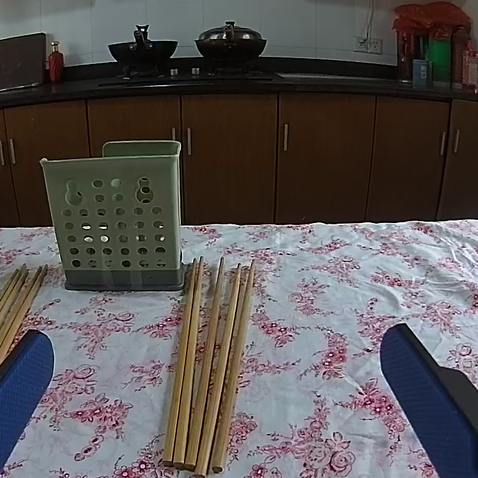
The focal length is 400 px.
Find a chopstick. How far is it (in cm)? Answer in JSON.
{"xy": [220, 444], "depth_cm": 22.4}
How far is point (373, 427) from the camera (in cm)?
23.0
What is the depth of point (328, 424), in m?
0.237
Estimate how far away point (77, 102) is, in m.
1.445
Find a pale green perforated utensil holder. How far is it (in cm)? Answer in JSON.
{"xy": [114, 204], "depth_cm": 36.2}
